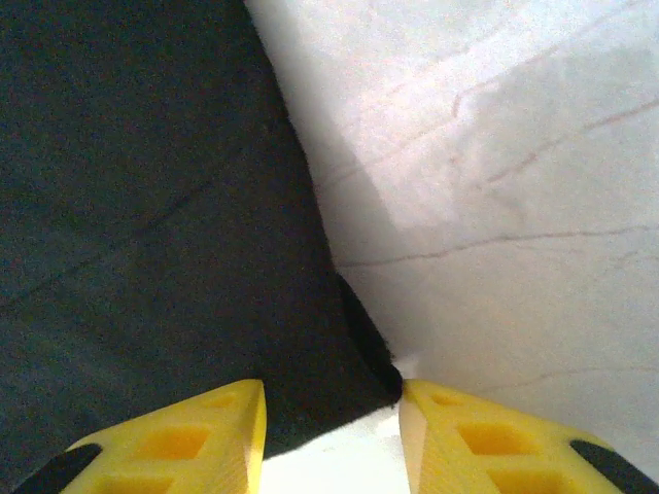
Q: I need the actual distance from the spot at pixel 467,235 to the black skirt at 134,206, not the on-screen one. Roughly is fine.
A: That's roughly 9 cm.
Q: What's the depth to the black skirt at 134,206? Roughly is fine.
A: The depth is 12 cm.
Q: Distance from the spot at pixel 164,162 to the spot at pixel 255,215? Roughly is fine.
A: About 3 cm apart.
